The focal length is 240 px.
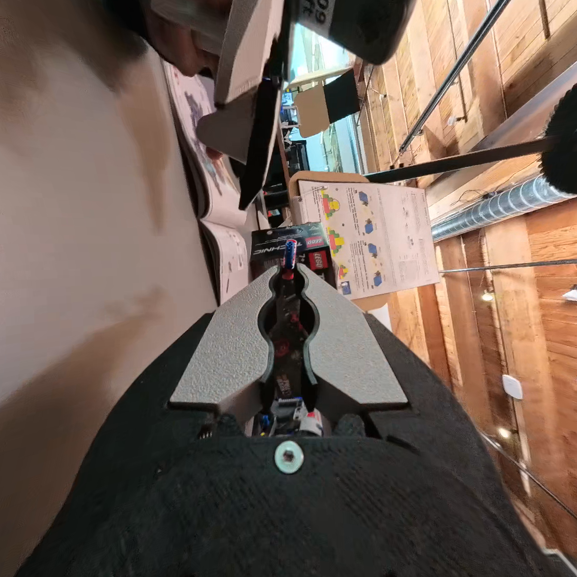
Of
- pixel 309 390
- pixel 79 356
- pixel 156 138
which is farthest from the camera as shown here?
pixel 156 138

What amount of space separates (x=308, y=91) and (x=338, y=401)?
2318 mm

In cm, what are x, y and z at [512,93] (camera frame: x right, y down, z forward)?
(259.7, -225.9, 281.0)

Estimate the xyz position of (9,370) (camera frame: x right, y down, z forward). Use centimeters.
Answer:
(-9.0, 2.7, 7.8)

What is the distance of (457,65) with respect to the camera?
9.654 feet

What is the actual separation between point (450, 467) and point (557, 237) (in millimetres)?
3828

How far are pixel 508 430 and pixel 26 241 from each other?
5261 millimetres

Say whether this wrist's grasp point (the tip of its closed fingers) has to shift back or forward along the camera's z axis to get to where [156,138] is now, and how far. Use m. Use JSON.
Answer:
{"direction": "forward", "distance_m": 0.038}

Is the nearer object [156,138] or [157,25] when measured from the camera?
[157,25]

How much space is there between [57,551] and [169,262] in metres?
0.159

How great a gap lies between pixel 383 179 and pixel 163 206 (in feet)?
3.106

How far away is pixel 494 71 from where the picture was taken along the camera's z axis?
2922 millimetres

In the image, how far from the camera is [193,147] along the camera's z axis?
0.763 feet

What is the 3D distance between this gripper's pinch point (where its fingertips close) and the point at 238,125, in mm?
122

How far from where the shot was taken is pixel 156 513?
0.042 meters

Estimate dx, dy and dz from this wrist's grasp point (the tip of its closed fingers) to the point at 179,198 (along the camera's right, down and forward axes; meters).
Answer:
(-0.095, -0.064, 0.057)

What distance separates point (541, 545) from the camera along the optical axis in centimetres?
309.3

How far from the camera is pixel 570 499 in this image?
2937 mm

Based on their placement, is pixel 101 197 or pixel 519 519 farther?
pixel 101 197

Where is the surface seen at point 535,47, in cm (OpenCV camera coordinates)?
(252.6, -246.5, 247.4)

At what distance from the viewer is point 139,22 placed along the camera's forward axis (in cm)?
16.2

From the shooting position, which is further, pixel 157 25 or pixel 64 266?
pixel 157 25

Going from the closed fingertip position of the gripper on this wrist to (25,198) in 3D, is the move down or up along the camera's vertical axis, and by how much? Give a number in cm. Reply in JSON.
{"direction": "up", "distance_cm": 2.0}

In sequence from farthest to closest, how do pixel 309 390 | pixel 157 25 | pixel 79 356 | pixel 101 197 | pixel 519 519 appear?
pixel 157 25 > pixel 101 197 > pixel 79 356 > pixel 309 390 > pixel 519 519

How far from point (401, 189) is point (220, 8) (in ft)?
2.194

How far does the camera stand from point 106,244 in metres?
0.125

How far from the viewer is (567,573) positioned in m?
2.398
